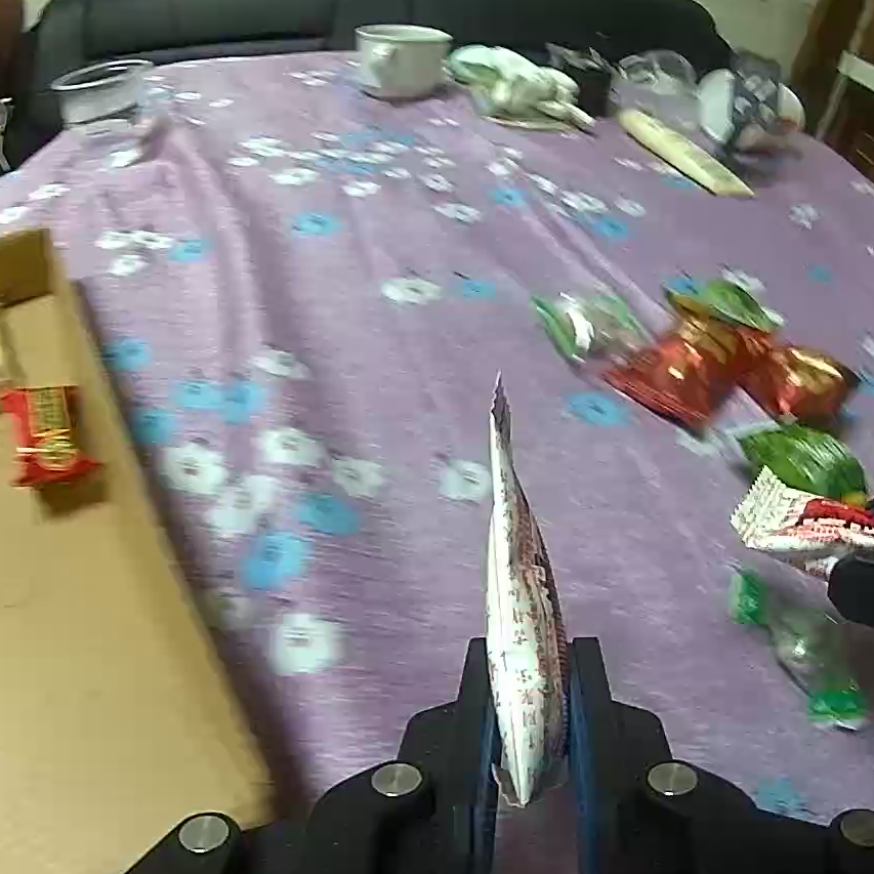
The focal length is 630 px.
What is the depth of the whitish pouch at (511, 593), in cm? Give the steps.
Physical size ≈ 1.2 cm
Edge pixels: (487, 594), (556, 593)
Size in the image = √((556 - 487)² + (594 - 593)²) = 69 px
Depth = focal length · physical size / size in the image = 630 · 1.2 / 69 = 11.0 cm
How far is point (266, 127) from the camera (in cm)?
39.7
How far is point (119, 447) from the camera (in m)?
0.156
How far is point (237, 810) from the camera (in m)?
0.126
